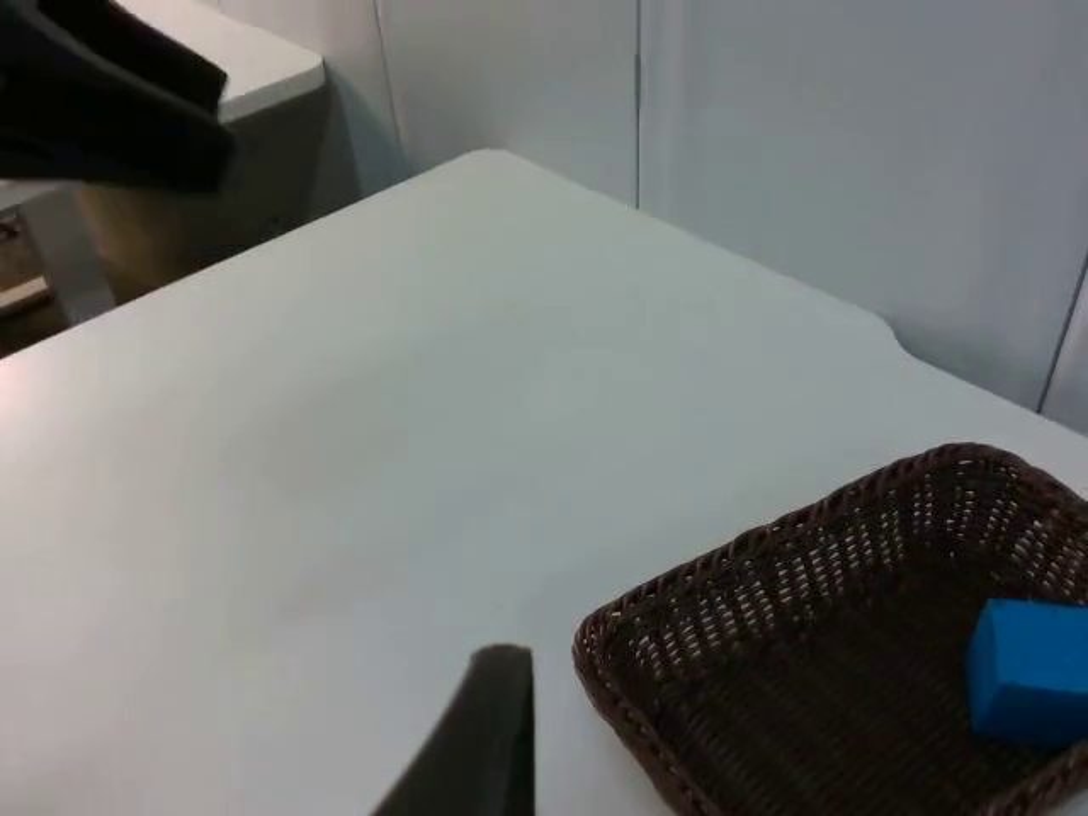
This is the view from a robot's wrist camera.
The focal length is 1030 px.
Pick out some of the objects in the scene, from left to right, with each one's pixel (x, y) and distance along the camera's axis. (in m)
brown wicker basket: [811, 660], 0.566 m
blue box: [1027, 662], 0.495 m

